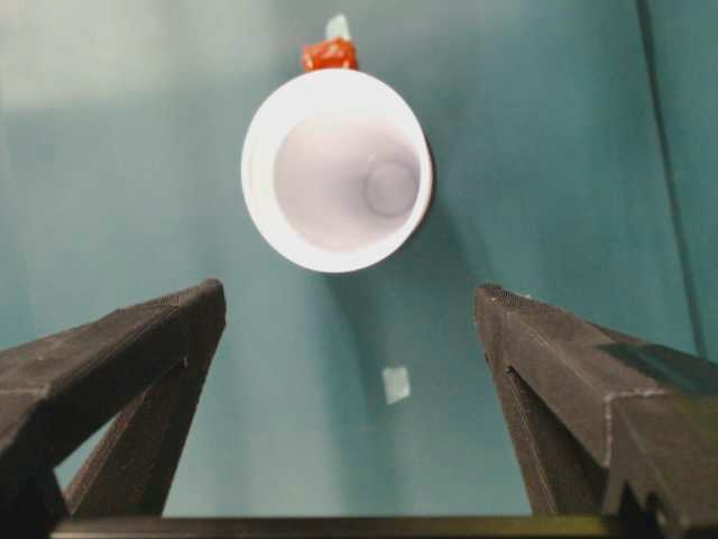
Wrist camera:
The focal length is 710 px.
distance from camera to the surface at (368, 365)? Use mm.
361

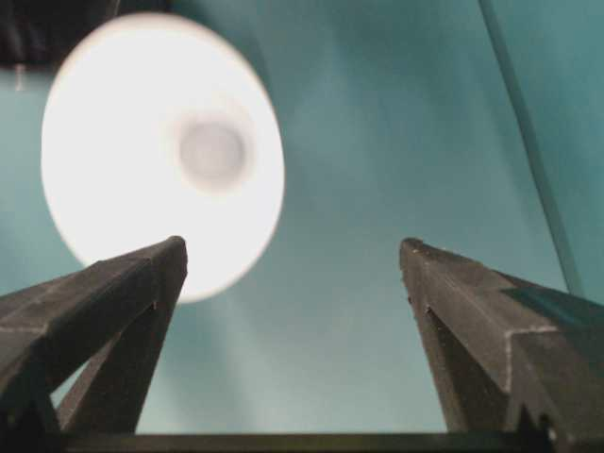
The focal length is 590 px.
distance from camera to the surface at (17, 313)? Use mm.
72

